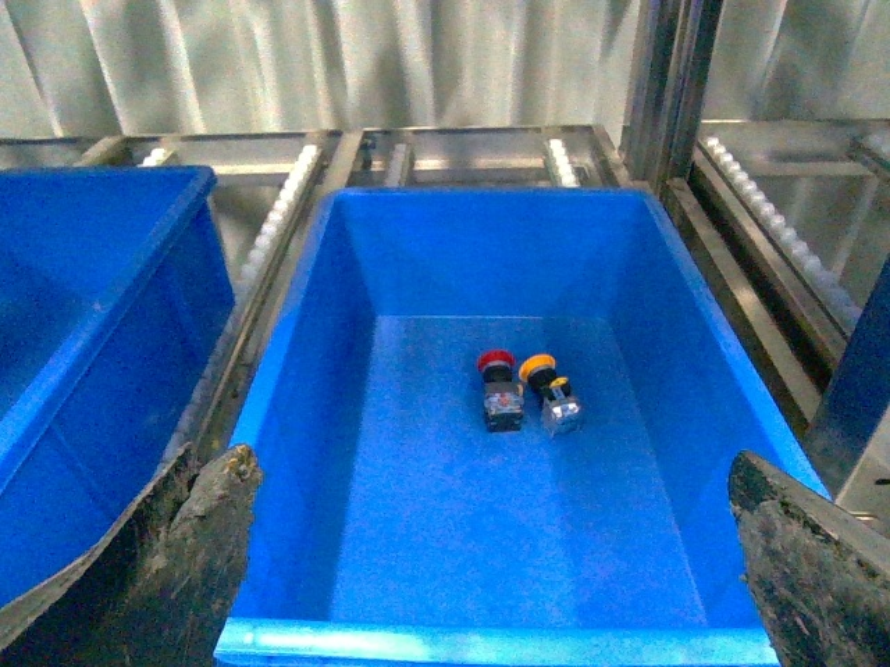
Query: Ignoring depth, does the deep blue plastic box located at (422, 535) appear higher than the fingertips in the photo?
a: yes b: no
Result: b
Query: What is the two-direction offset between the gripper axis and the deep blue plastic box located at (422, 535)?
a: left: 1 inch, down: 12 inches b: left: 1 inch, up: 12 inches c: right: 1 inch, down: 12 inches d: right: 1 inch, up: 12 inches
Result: a
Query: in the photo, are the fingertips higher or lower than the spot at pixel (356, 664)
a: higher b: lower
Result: a
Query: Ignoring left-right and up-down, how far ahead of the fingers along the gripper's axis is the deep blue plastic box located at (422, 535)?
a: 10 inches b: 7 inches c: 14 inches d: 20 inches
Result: a
